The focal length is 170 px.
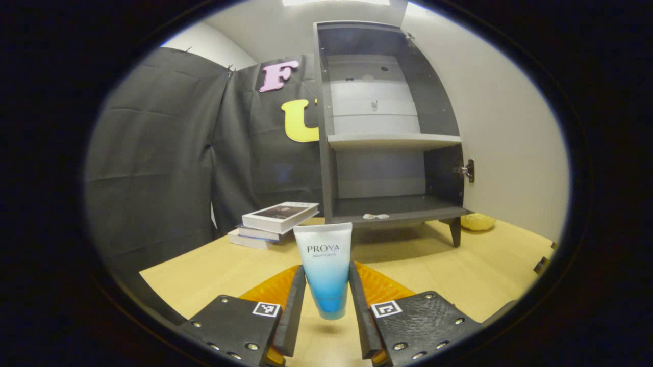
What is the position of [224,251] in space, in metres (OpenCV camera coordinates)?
(-0.347, 0.258, 0.435)

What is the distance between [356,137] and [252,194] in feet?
2.778

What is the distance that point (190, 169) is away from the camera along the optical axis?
0.710 meters

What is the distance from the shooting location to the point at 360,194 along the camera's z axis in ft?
2.023

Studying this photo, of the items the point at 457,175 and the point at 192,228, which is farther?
the point at 192,228

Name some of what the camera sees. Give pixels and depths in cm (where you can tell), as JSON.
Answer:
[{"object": "pale shelf", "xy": [392, 140], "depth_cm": 33.1}, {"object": "table", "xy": [458, 270]}]

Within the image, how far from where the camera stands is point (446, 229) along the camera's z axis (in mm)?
460

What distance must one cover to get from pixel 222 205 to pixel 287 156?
0.596 m

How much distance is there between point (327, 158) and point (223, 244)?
520mm

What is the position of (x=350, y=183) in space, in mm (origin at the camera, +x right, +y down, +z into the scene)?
(94, -8, 616)

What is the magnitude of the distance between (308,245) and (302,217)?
1.502ft

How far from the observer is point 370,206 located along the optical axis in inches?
18.31

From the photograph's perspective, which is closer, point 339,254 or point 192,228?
point 339,254

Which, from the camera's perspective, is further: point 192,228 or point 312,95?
point 312,95

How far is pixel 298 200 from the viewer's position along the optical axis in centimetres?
93.9

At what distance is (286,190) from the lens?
36.84 inches

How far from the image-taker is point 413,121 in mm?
587

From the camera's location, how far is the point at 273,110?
2.968 ft
